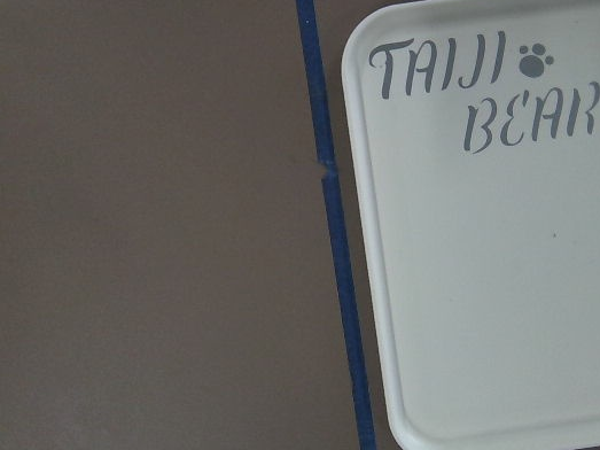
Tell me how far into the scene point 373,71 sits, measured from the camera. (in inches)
11.9 in
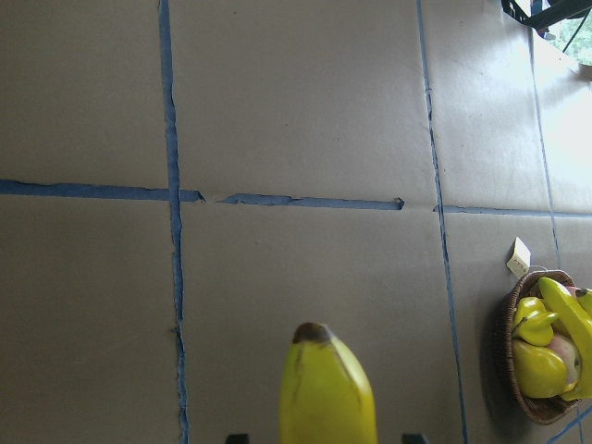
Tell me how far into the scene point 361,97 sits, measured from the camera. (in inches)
20.8 in
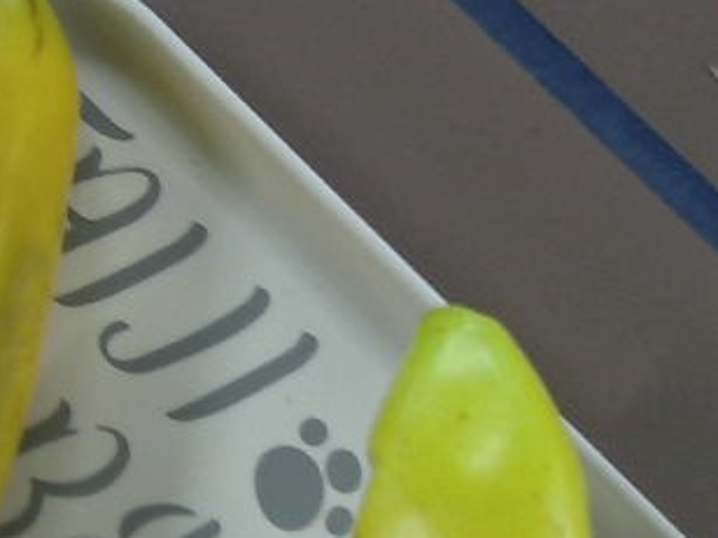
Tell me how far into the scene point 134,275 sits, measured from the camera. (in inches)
7.5 in
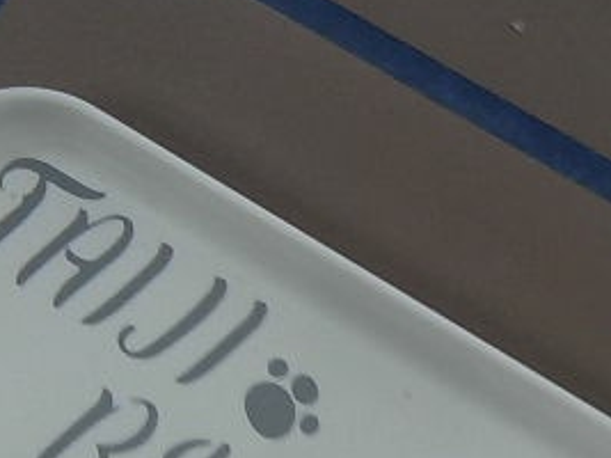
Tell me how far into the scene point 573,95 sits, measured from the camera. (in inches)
11.0 in
